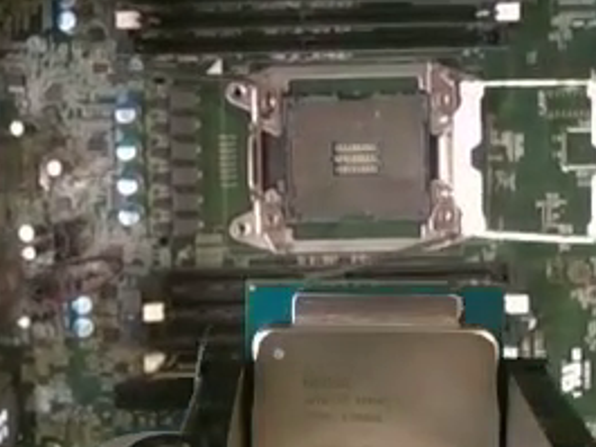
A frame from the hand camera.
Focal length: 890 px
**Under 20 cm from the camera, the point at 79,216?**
no

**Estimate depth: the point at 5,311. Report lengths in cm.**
36.7 cm

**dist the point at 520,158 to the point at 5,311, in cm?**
21.8 cm

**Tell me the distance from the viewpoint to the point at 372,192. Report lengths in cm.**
36.1 cm

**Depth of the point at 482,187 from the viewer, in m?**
0.354 m

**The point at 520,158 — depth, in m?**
0.360 m

